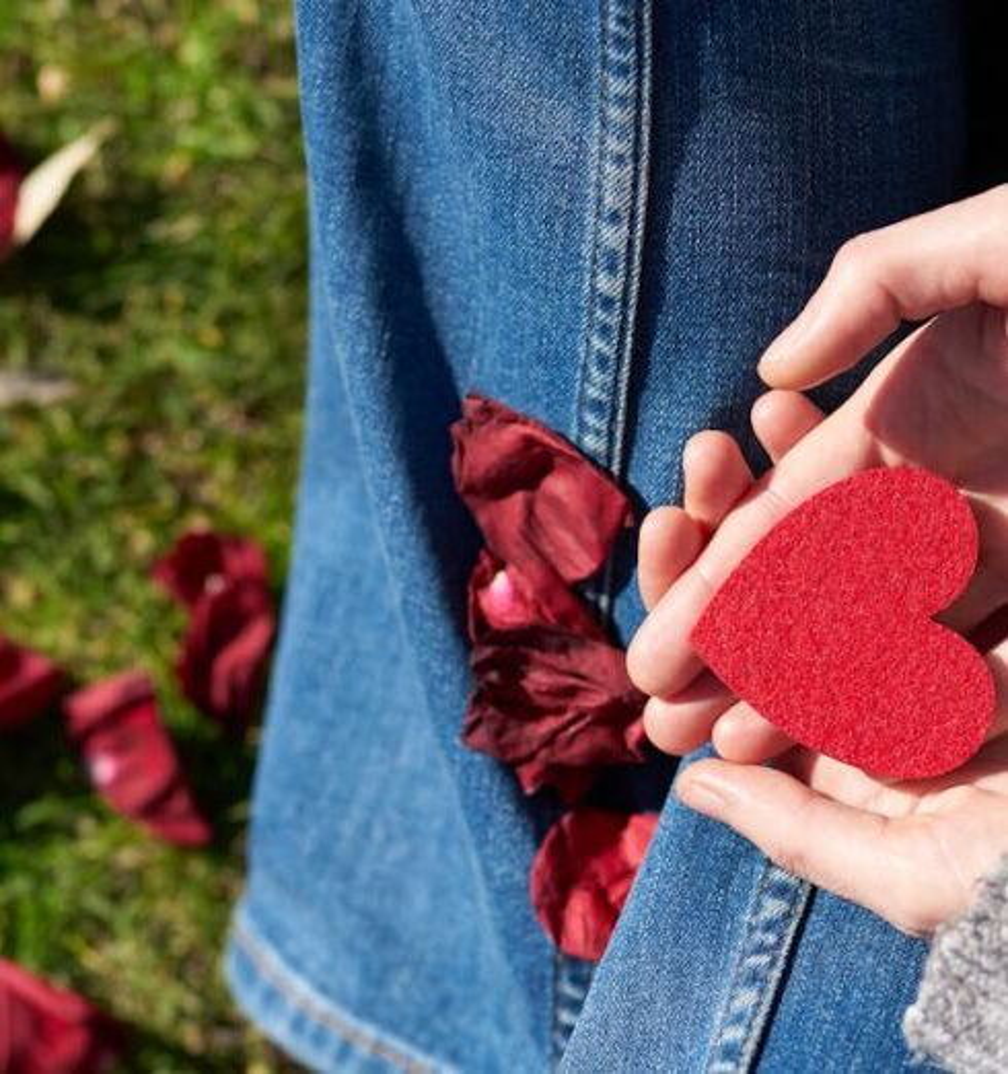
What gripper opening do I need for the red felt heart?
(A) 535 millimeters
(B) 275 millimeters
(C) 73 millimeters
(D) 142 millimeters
C
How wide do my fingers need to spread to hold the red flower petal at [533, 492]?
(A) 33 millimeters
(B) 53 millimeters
A
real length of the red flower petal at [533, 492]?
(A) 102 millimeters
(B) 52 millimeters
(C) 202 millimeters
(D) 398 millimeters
B
